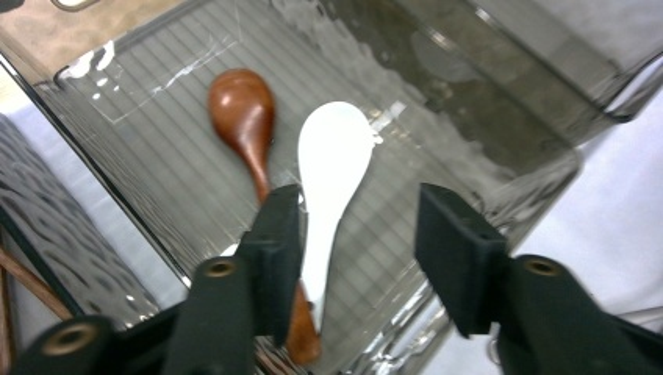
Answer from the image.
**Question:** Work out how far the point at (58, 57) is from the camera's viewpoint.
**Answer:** 215 millimetres or so.

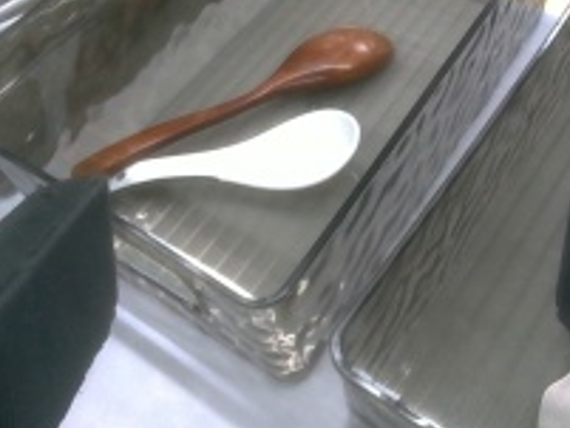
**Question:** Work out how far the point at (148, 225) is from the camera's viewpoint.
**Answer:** 296 millimetres or so.

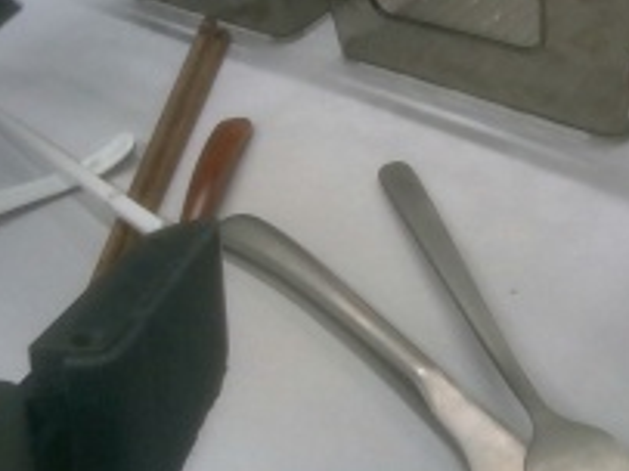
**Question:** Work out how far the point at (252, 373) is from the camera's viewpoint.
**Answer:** 213 millimetres or so.

